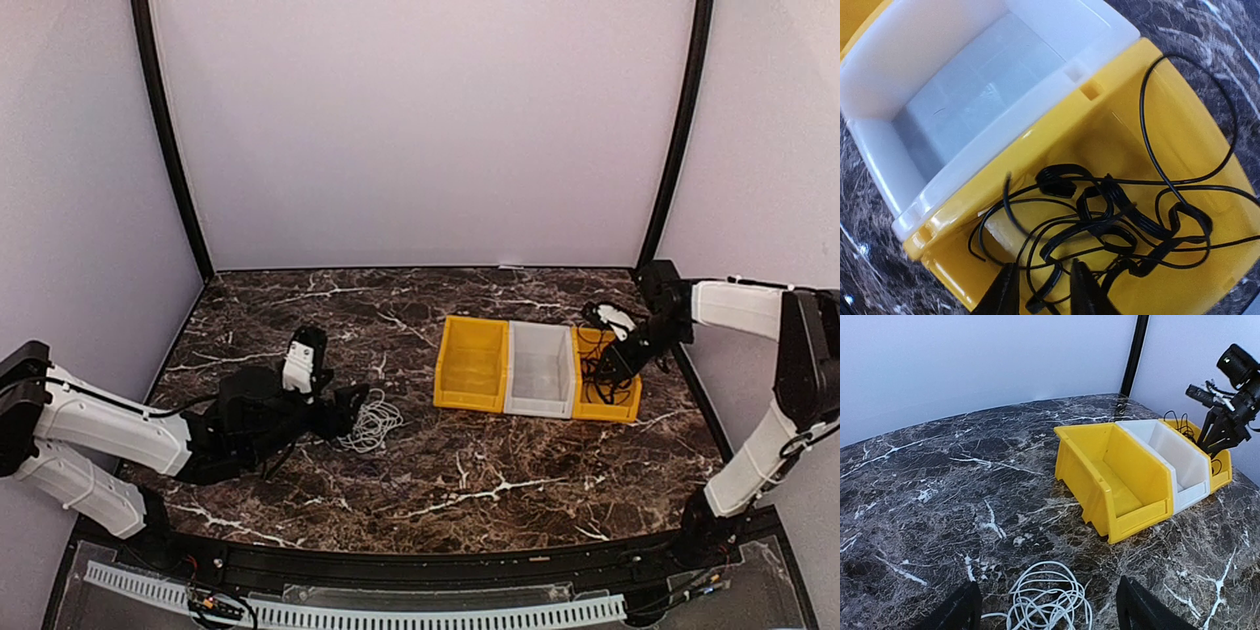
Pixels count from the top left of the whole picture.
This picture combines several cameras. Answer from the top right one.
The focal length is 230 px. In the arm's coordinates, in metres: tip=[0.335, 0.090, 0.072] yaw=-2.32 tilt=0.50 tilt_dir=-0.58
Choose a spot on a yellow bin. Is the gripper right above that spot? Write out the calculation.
Yellow bin: at (1181, 118)
Going straight down, the gripper lands at: (1052, 235)
Gap right in the picture ≈ 0.058 m
Gap up in the picture ≈ 0.067 m
Picture right, in the arm's axes = (cos(yaw), sin(yaw)) = (cos(-2.32), sin(-2.32)) = (-0.681, -0.732)
Picture up, in the arm's axes = (-sin(yaw), cos(yaw)) = (0.732, -0.681)
Move = gap right · picture right + gap up · picture up = 0.058 · (-0.681, -0.732) + 0.067 · (0.732, -0.681) = (0.010, -0.088) m
Goal = tip + move = (0.335, 0.090) + (0.010, -0.088) = (0.345, 0.002) m
Length of the move = √(0.010² + (-0.088)²) = 0.089 m
Lined up (within 0.02 m)? 0.089 ≥ 0.02, so no
